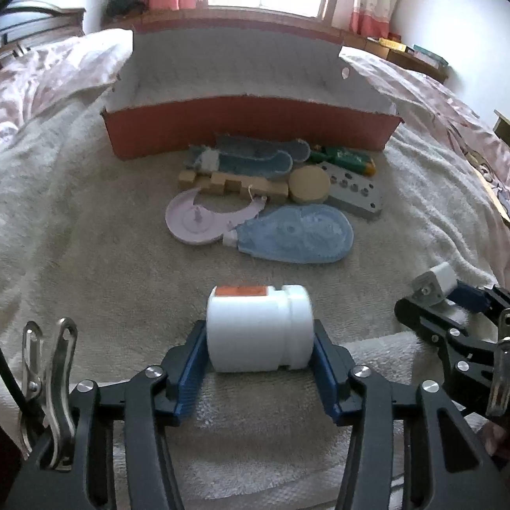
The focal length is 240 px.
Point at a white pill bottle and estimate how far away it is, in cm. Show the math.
Pixel: (259, 331)
Opposite edges: (206, 330), (313, 327)
Size in pixels = √((313 - 206)² + (330 - 327)²) = 107 px
Actual size ≈ 4.4 cm
Distance = focal length · actual size / size in pixels = 240 · 4.4 / 107 = 9.9 cm
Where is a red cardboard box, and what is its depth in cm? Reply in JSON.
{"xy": [251, 130], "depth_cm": 17.1}
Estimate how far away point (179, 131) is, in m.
0.158
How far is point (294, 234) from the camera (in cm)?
14.5
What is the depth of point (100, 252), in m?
0.130
